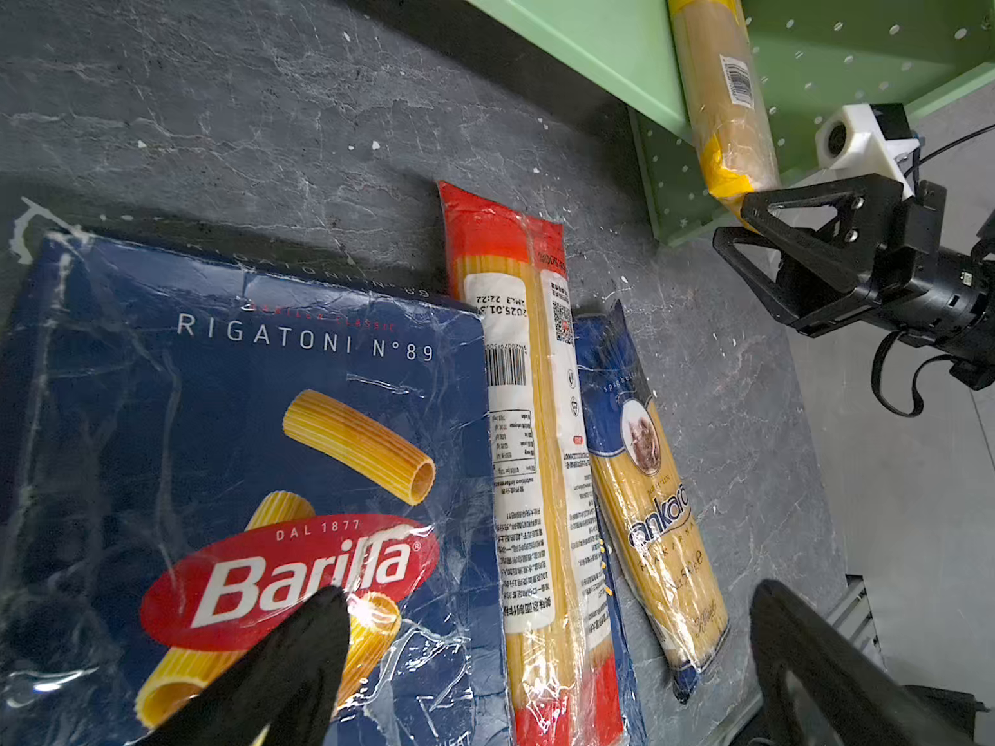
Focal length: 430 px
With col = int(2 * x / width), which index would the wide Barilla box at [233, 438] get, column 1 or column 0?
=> column 0
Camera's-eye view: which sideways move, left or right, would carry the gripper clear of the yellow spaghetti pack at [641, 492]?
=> left
